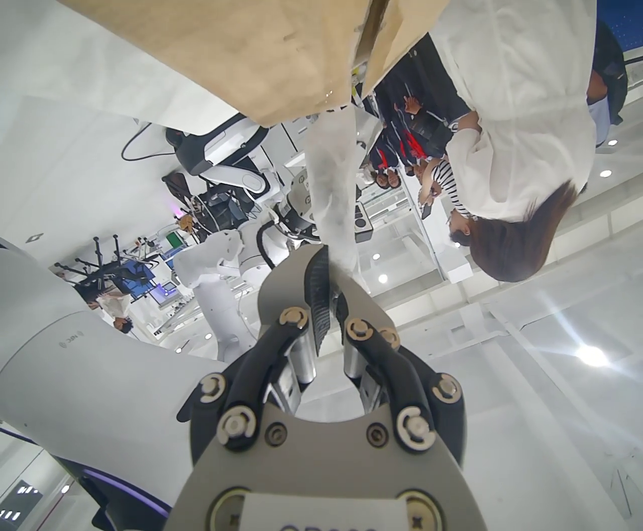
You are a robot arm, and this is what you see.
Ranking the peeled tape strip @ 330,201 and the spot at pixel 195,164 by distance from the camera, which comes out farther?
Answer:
spot at pixel 195,164
